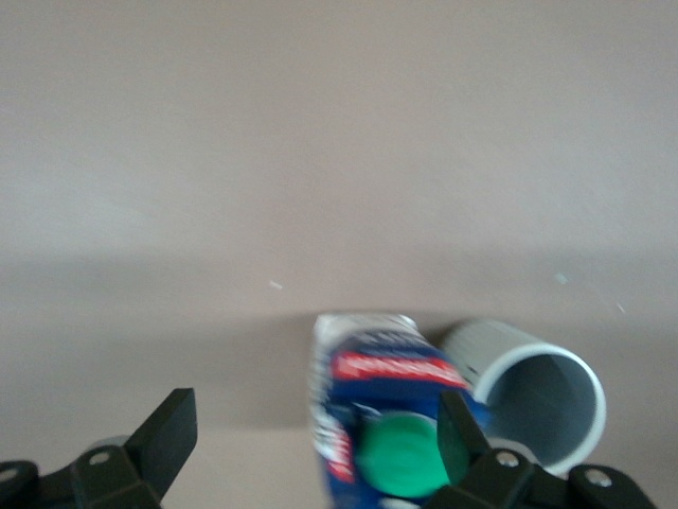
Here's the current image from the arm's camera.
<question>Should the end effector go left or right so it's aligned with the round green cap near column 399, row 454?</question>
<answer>right</answer>
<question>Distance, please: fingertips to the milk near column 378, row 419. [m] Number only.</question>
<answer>0.044</answer>
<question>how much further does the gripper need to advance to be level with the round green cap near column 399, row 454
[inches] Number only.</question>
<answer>0.8</answer>
